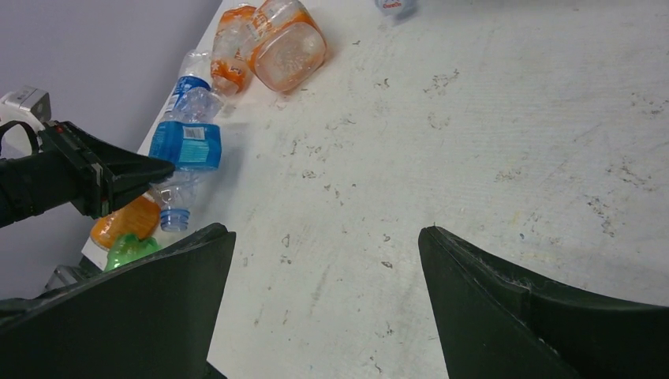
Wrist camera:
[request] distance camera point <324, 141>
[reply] The depth of point <324, 141> is 404 mm.
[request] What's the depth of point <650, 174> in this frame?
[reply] In this image, the depth of point <650, 174> is roughly 224 mm.
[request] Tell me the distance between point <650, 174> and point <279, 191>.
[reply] The segment joining point <650, 174> and point <279, 191> has a length of 330 mm.
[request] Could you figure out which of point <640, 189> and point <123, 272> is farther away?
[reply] Measured from the camera, the farther of point <640, 189> and point <123, 272> is point <640, 189>.
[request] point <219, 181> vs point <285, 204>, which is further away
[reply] Measured from the camera, the farther of point <219, 181> and point <285, 204> is point <219, 181>.
